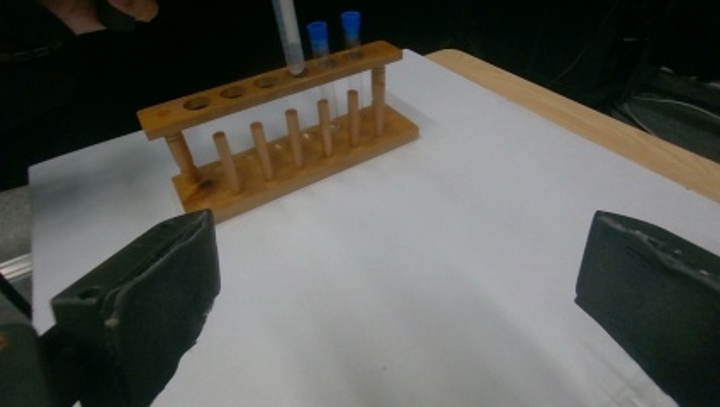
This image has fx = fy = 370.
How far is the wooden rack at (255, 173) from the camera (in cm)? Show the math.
True size ≈ 19.9 cm
Edge pixels: (178, 166), (386, 104)
Apparent size = √((386 − 178)² + (166 − 104)²) = 217 px
Depth = focal length × true size ÷ apparent size = 370 × 19.9 ÷ 217 = 33.9 cm
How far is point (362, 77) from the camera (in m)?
0.507
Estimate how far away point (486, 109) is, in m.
0.435
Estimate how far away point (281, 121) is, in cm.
43.1
